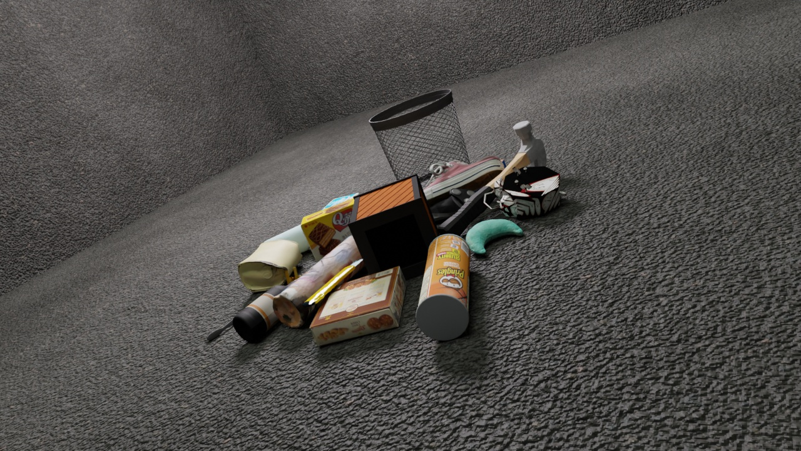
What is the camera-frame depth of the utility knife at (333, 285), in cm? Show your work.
Opposite edges: (307, 305), (362, 259)
Real size across the line of sight ≈ 13.1 cm
Apparent size = √((362 − 307)² + (305 − 259)²) = 72 px
Focal length ≈ 570 px
Depth = focal length × real size ÷ apparent size = 570 × 13.1 ÷ 72 = 103.7 cm
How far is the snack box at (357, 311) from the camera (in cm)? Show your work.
Opposite edges: (310, 323), (404, 295)
Real size across the line of sight ≈ 16.8 cm
Apparent size = √((404 − 310)² + (323 − 295)²) = 98 px
Depth = focal length × real size ÷ apparent size = 570 × 16.8 ÷ 98 = 97.7 cm
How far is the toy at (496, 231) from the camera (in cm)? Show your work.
Opposite edges: (469, 247), (517, 224)
Real size across the line of sight ≈ 9.9 cm
Apparent size = √((517 − 469)² + (247 − 224)²) = 53 px
Depth = focal length × real size ÷ apparent size = 570 × 9.9 ÷ 53 = 106.5 cm
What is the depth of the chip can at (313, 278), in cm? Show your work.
Opposite edges: (279, 319), (358, 248)
Real size across the line of sight ≈ 20.5 cm
Apparent size = √((358 − 279)² + (319 − 248)²) = 106 px
Depth = focal length × real size ÷ apparent size = 570 × 20.5 ÷ 106 = 110.2 cm
